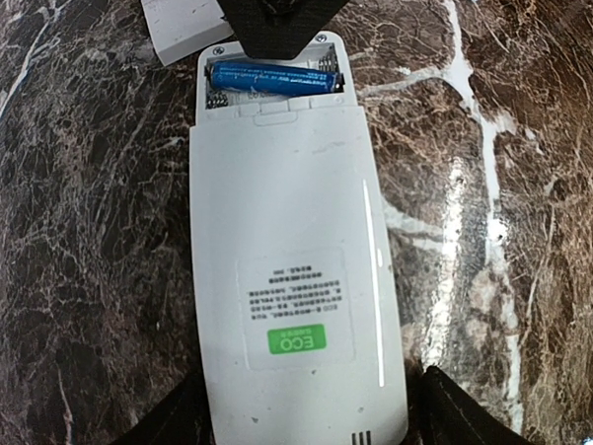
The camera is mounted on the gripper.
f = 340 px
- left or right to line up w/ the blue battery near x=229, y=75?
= left
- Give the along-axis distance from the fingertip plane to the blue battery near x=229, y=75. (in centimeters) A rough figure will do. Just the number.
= 5
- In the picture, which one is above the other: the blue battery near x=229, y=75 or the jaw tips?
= the blue battery near x=229, y=75
